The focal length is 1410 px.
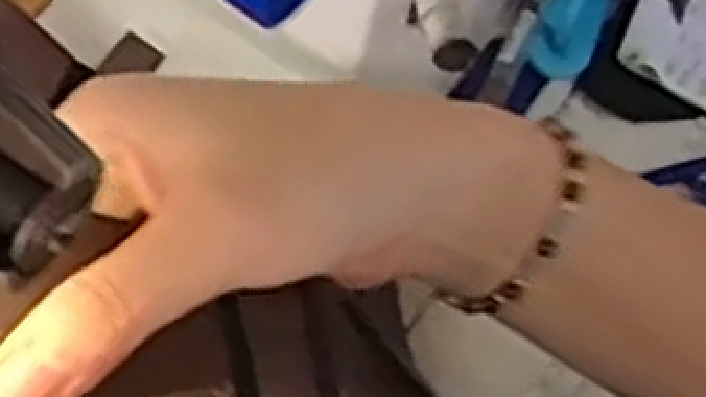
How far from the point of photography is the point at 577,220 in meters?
0.35

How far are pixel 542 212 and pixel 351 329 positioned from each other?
0.176 feet

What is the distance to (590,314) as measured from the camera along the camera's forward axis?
0.37 meters

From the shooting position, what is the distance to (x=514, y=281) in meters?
0.35

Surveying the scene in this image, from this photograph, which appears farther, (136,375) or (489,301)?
(489,301)

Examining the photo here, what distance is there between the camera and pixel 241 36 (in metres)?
0.53

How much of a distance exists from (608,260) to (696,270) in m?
0.03

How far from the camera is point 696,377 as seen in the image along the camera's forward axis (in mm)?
400

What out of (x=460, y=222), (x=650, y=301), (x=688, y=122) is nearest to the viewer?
(x=460, y=222)

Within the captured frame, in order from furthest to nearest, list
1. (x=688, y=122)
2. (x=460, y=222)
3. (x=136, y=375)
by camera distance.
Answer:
(x=688, y=122)
(x=460, y=222)
(x=136, y=375)

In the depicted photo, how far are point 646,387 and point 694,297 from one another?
35mm

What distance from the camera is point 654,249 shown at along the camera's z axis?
0.37 m

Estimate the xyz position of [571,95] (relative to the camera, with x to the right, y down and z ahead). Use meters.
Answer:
(0.083, -0.039, 0.534)

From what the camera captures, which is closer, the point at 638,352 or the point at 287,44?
the point at 638,352

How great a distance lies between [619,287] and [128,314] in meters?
0.14

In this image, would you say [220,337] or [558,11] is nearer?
[220,337]

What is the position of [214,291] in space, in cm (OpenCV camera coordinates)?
(-2.8, 1.9, 28.8)

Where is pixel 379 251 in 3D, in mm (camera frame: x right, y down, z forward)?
(6, 12, 320)

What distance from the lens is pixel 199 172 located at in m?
0.29

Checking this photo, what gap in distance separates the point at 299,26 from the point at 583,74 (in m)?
0.12

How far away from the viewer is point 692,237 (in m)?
0.37

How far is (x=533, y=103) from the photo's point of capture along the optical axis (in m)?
0.54
